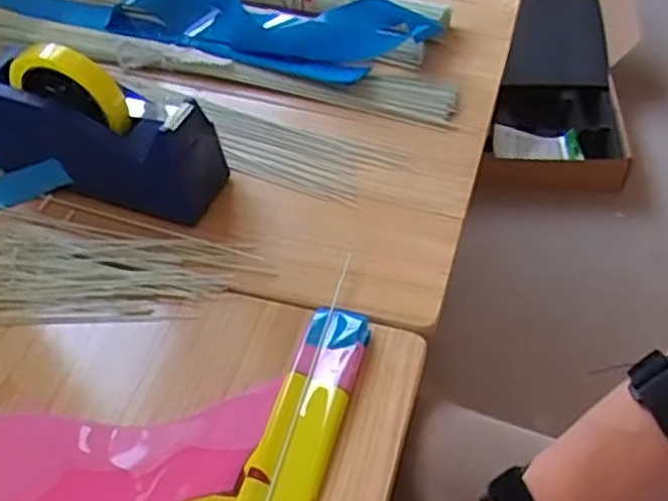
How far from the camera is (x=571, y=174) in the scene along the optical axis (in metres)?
1.26

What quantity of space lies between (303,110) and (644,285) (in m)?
0.86

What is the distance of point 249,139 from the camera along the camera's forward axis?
2.249 ft

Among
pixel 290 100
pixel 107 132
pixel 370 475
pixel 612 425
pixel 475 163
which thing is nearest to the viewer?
pixel 612 425

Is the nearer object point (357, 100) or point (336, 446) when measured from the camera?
point (336, 446)

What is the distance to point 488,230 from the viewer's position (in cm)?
128.1

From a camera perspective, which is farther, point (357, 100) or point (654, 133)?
point (654, 133)

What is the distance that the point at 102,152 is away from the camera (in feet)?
1.95

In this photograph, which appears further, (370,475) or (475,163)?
(475,163)

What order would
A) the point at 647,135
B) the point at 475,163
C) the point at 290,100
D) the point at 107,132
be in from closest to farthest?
the point at 107,132, the point at 475,163, the point at 290,100, the point at 647,135

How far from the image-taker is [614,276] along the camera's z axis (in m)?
1.29

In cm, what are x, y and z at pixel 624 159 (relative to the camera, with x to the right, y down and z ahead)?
(50.9, -15.9, 124.1)

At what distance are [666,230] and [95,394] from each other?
110.3cm

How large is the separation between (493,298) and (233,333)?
32.63 inches

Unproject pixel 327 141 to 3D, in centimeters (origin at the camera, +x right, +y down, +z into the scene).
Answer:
(-0.6, -10.4, 68.6)

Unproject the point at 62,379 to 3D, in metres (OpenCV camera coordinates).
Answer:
(-0.200, 0.095, 0.547)

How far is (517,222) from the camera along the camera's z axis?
1.28m

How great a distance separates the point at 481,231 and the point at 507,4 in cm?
53.8

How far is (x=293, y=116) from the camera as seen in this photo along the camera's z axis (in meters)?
0.71

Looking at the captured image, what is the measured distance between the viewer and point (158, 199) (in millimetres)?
612

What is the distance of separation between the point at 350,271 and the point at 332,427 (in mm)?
137

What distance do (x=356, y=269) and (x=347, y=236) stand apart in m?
0.04

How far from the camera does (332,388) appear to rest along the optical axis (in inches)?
20.08
